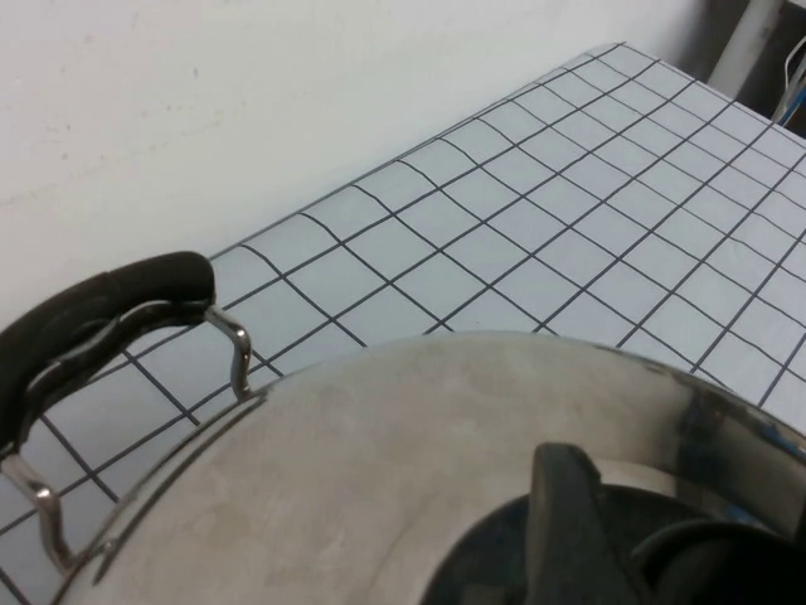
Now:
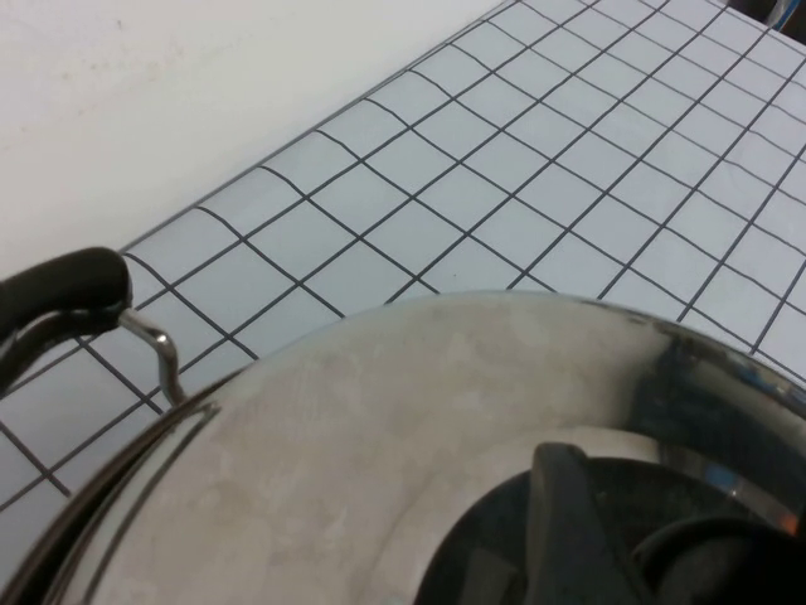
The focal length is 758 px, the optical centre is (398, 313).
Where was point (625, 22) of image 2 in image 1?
[638, 109]
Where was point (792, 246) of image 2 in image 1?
[794, 319]
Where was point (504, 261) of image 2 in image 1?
[523, 313]
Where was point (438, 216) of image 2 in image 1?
[463, 268]
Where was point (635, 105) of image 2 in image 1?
[647, 183]
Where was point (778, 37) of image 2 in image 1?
[782, 131]
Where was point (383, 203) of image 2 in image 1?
[412, 253]
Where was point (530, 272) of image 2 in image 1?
[547, 325]
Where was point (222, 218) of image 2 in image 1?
[264, 256]
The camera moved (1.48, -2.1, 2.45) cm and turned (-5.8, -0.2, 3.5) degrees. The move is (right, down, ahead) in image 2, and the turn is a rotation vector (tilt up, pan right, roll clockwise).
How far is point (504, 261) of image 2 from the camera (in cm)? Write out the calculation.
Same point in image 1: (523, 313)
Lens distortion: small
Corrected for the turn = (523, 313) rotated by (5.8, 0.2, -3.5) degrees = (524, 228)
Disparity in y = 228 - 261 = -33 px
Pixels from centre = 228 - 313 = -85 px
Depth = (focal length * move down - pixels from centre * move ahead) / disparity = (758 * (-2.1) - (-85) * 2.45) / (-33) = (-1591.8 - (-208.25)) / (-33) = -1383.55 / (-33) = 41.9 cm
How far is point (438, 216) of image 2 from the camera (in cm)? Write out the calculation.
Same point in image 1: (463, 268)
Lens distortion: small
Corrected for the turn = (463, 268) rotated by (5.8, 0.2, -3.5) degrees = (461, 186)
Disparity in y = 186 - 216 = -30 px
Pixels from centre = 186 - 313 = -127 px
Depth = (focal length * move down - pixels from centre * move ahead) / disparity = (758 * (-2.1) - (-127) * 2.45) / (-30) = (-1591.8 - (-311.15)) / (-30) = -1280.65 / (-30) = 42.7 cm
